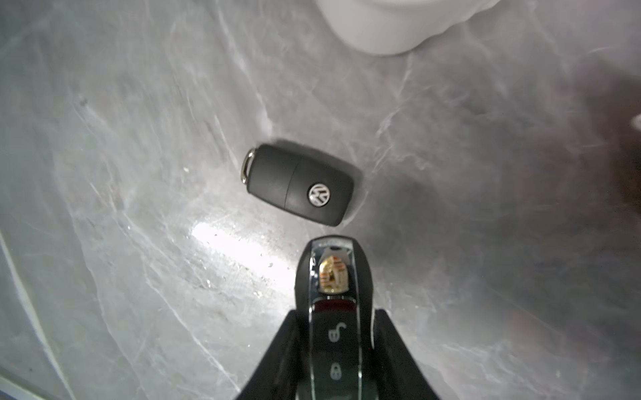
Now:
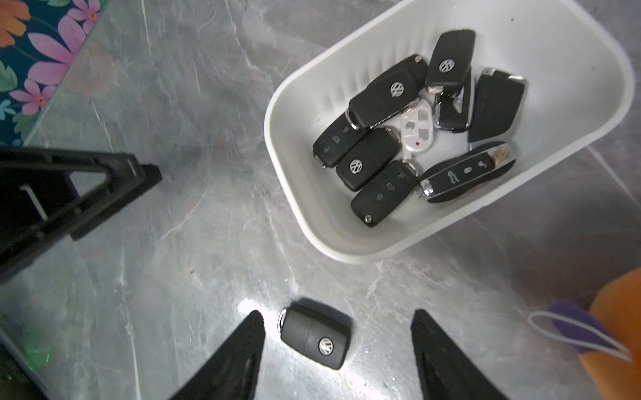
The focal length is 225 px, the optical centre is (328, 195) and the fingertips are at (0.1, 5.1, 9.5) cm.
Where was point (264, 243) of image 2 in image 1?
[212, 55]
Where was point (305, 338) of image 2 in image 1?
[286, 186]
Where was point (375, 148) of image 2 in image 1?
out of view
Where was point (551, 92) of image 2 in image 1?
out of view
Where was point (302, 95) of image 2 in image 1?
out of view
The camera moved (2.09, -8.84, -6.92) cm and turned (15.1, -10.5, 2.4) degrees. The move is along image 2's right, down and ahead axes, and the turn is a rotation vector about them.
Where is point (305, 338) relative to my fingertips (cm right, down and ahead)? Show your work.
In image 1: (286, 186)
Lens distortion: small, but non-square pixels can throw off triangulation
Estimated depth ≈ 20.0 cm
Right of the camera ≈ -2.1 cm
Down from the camera ≈ 11.9 cm
From the fingertips = (right, down, depth) - fingertips = (-2.1, 11.9, 20.0) - (0.1, 5.1, 9.5) = (-2.2, 6.8, 10.5) cm
Would the fingertips close on that exact spot? no
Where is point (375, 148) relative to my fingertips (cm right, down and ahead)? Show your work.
In image 1: out of view, so can't triangulate
Estimated depth ≈ 21.8 cm
Right of the camera ≈ 4.5 cm
Down from the camera ≈ -4.3 cm
From the fingertips = (right, down, depth) - fingertips = (4.5, -4.3, 21.8) - (0.1, 5.1, 9.5) = (4.4, -9.4, 12.3) cm
Would the fingertips close on that exact spot? no
